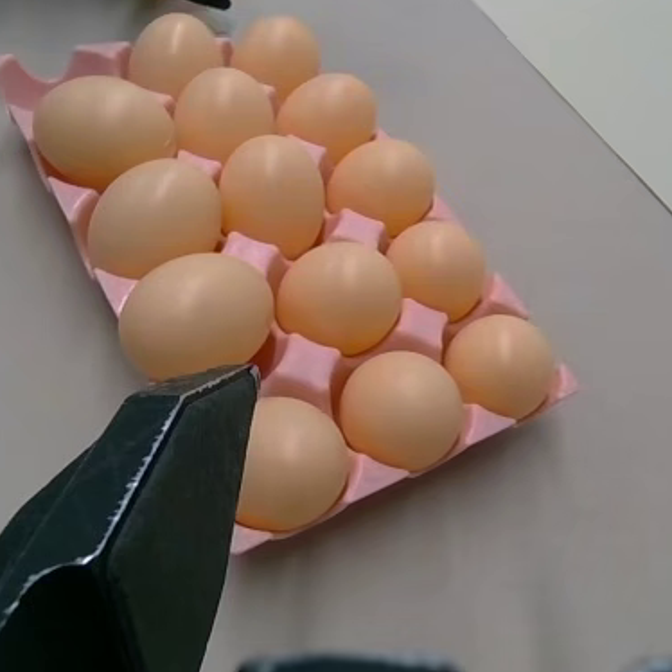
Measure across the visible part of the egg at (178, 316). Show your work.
Real span ≈ 4.6 cm
Edges: (119, 328), (272, 298)
Span in the image = sqrt((272 - 119)^2 + (328 - 298)^2) = 156 px
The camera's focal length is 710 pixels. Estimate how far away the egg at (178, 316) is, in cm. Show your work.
Distance = focal length * real span / span in the image = 710 * 4.6 / 156 = 20.9 cm
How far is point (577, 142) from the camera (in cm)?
42.7
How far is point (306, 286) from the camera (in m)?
0.237
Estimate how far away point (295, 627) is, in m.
0.203
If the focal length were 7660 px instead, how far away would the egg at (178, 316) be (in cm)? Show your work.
Distance = focal length * real span / span in the image = 7660 * 4.6 / 156 = 225.9 cm
